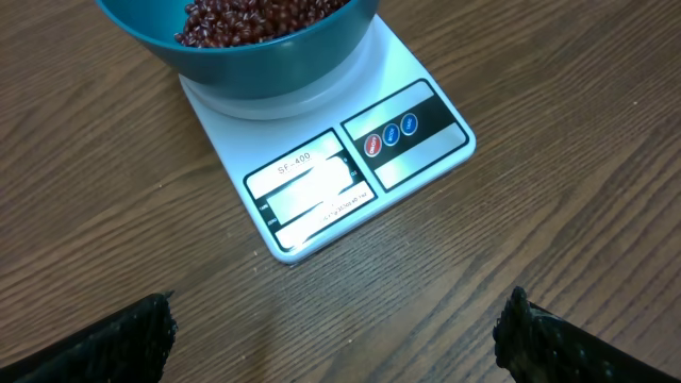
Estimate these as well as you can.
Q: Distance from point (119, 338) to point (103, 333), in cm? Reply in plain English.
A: A string stretched from point (103, 333) to point (119, 338) would measure 0.5 cm.
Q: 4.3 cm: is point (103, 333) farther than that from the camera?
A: Yes
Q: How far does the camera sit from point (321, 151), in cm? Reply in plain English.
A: From the viewpoint of this photo, point (321, 151) is 22.5 cm away.
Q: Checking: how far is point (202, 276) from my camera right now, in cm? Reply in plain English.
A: The camera is separated from point (202, 276) by 22.1 cm.
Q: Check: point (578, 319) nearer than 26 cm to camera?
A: Yes
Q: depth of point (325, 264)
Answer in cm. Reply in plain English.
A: The distance from the camera to point (325, 264) is 21.9 cm.
